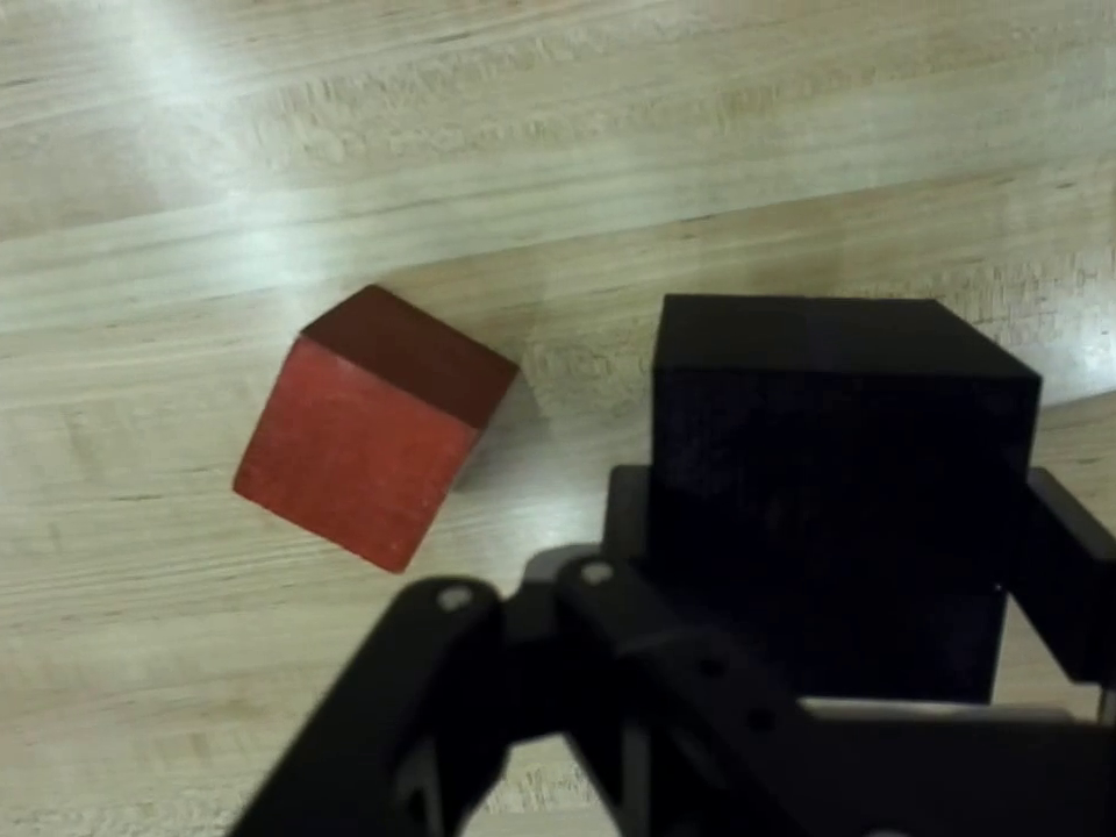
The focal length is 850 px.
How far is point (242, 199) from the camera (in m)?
0.243
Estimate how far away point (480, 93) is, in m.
0.229
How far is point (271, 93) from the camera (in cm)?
23.2
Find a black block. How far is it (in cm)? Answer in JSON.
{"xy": [848, 442], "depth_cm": 14.5}
